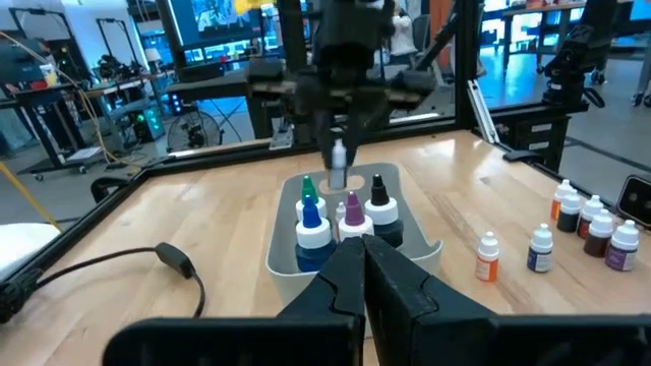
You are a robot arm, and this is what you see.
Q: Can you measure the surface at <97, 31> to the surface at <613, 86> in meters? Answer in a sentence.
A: Measured in 3D, the distance from the surface at <97, 31> to the surface at <613, 86> is 6.22 m.
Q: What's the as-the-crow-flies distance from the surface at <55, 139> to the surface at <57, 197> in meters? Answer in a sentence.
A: The surface at <57, 197> lies at a distance from the surface at <55, 139> of about 1.01 m.
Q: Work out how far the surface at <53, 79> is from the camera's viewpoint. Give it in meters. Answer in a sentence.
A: Relative to the camera, the surface at <53, 79> sits at a depth of 3.34 m.
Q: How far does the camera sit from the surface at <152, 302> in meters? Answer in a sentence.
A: From the viewpoint of this photo, the surface at <152, 302> is 0.36 m away.
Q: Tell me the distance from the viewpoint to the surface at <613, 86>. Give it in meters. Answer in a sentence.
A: From the viewpoint of this photo, the surface at <613, 86> is 3.77 m away.
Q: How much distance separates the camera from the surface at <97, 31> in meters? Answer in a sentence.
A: The picture puts the surface at <97, 31> at a depth of 4.03 m.
